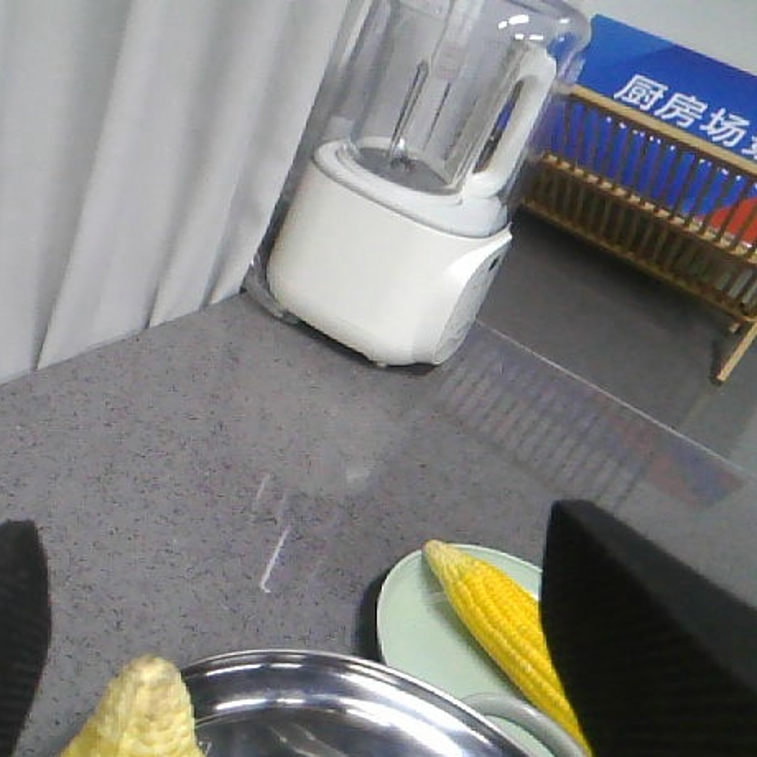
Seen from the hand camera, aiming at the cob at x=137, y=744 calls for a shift down.
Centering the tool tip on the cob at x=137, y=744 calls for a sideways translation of 1.4 in left.
